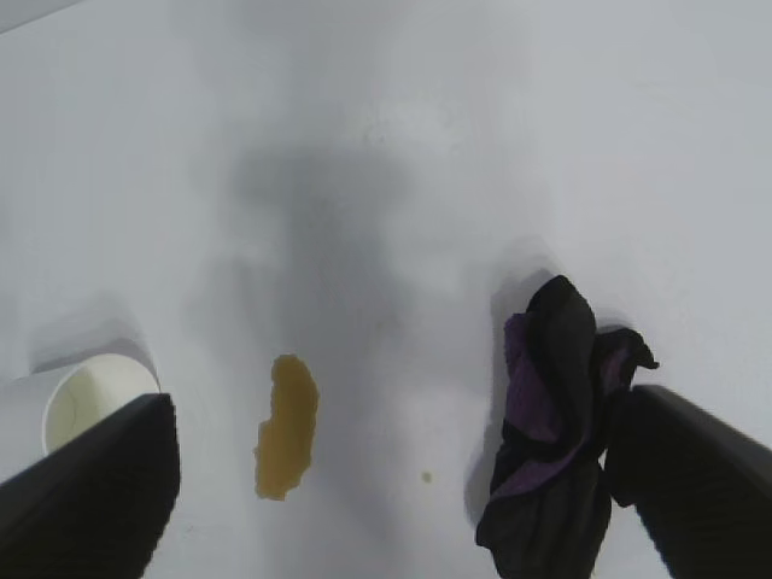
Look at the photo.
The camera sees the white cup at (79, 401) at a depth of 15.0 in.
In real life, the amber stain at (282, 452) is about 3.0 in long.
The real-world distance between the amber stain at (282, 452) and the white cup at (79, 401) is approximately 5.6 in.
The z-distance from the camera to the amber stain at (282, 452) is 13.0 in.
